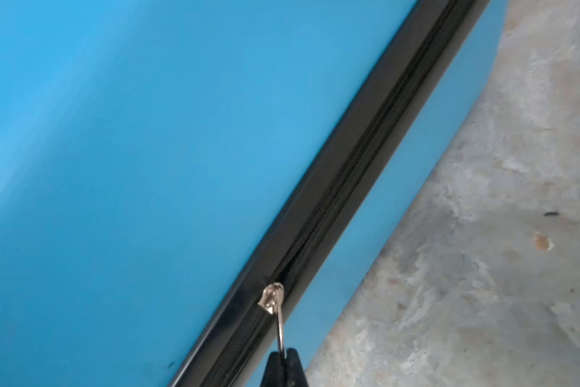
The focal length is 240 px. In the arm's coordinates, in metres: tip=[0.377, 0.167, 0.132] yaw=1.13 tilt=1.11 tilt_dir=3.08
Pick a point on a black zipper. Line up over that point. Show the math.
Black zipper: at (349, 201)
Where the gripper would land: (372, 368)
Gap right in the picture: about 0.039 m (measured parallel to the ground, though from here the point appears left of the landing spot)
Gap up in the picture: about 0.055 m
Picture right, in the arm's axes = (cos(yaw), sin(yaw)) = (cos(1.13), sin(1.13)) = (0.427, 0.904)
Picture up, in the arm's axes = (-sin(yaw), cos(yaw)) = (-0.904, 0.427)
Move = gap right * picture right + gap up * picture up = 0.039 * (0.427, 0.904) + 0.055 * (-0.904, 0.427) = (-0.033, 0.059) m
Goal = tip + move = (0.377, 0.167) + (-0.033, 0.059) = (0.344, 0.226) m
Distance to move = sqrt((-0.033)^2 + 0.059^2) = 0.068 m
Already lined up (within 0.02 m)? 0.068 >= 0.02, so no
